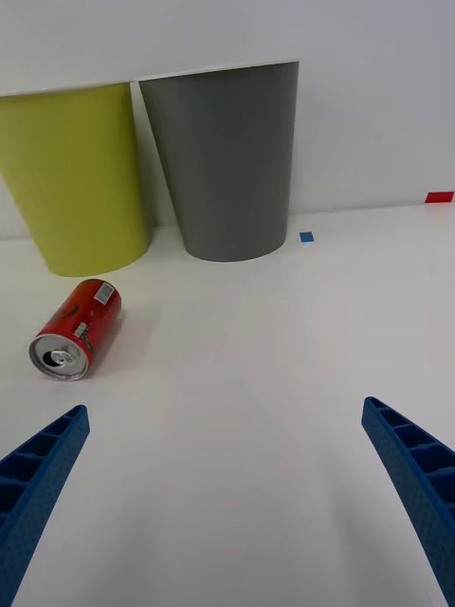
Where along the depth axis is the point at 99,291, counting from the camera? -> 37.4 centimetres
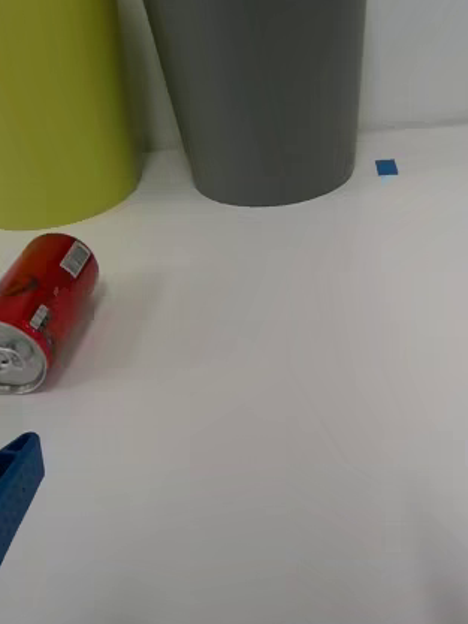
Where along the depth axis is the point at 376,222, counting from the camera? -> 46.3 centimetres
